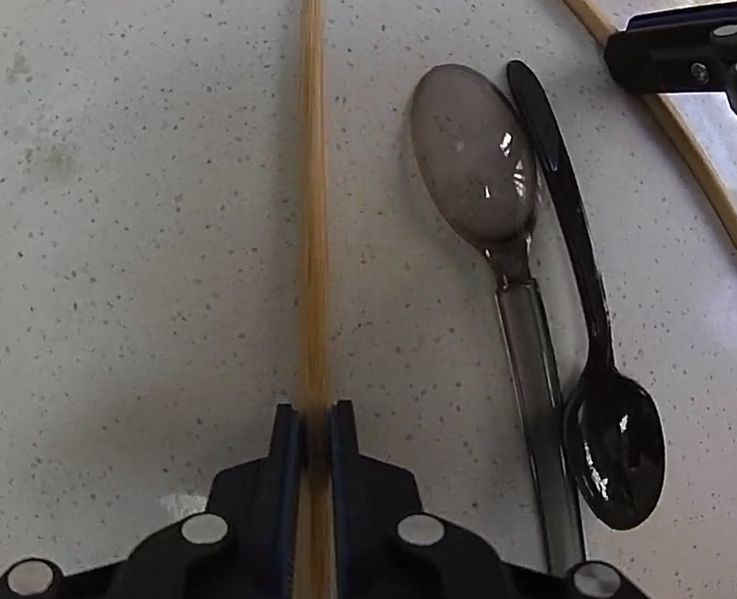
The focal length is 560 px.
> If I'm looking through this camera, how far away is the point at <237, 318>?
131 millimetres
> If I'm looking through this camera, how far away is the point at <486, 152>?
139 millimetres
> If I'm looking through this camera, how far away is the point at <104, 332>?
126 millimetres
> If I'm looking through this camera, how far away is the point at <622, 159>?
148 millimetres
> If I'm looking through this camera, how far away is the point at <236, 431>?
130 millimetres
